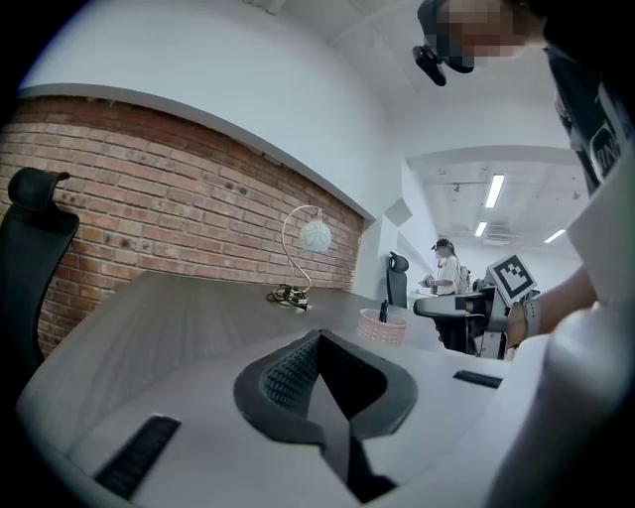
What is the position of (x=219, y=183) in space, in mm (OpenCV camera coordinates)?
(-451, -331, 587)

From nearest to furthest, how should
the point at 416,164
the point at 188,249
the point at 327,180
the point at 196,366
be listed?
the point at 196,366 < the point at 188,249 < the point at 327,180 < the point at 416,164

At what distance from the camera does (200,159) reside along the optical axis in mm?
510

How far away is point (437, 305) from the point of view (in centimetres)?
18.9

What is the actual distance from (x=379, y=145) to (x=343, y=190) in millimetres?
913

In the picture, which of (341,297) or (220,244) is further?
(341,297)

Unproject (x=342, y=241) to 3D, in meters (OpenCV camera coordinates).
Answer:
(0.211, -0.102, 1.204)

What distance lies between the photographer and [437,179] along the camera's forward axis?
7.889 ft

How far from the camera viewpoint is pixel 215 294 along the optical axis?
445 mm

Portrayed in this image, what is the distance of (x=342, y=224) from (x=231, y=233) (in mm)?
826

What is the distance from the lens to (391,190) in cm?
120.7

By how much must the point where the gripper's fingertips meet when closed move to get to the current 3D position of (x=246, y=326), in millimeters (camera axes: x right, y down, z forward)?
(-169, 115, 196)

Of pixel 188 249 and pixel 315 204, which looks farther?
pixel 315 204

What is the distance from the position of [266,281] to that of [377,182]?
1282mm

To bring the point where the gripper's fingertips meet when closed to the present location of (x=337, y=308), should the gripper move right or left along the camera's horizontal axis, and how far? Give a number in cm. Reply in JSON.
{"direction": "right", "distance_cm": 8.2}

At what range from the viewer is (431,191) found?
2862 mm

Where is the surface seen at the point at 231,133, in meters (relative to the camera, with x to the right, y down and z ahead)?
(-0.392, -0.556, 0.522)

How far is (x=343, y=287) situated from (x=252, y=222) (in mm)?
896

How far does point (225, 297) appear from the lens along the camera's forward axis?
1.463ft

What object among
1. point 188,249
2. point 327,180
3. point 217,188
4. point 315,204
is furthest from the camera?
point 315,204

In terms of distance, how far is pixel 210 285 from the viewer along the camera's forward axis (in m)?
0.518

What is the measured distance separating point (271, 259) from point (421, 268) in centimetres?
396.8

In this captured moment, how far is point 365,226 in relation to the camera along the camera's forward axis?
1.356 m

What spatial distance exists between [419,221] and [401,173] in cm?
174.9

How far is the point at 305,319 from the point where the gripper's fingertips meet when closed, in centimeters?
35.2

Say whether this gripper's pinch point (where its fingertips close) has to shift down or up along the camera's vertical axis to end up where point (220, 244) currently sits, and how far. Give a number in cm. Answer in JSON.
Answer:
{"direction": "up", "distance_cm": 9.7}
